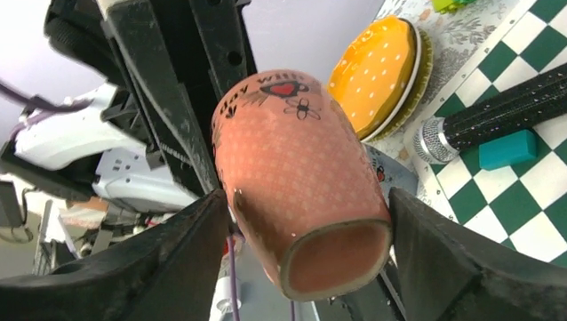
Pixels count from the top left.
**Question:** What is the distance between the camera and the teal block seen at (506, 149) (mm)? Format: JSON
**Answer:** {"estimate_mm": 338}

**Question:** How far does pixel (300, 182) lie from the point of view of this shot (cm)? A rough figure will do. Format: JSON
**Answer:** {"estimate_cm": 13}

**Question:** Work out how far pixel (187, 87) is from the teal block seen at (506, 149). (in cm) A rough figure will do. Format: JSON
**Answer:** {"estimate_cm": 29}

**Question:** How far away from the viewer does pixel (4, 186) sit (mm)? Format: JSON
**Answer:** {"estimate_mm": 721}

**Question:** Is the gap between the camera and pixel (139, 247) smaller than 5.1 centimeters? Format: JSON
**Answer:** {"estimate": false}

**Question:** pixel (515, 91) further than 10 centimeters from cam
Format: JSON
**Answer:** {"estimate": true}

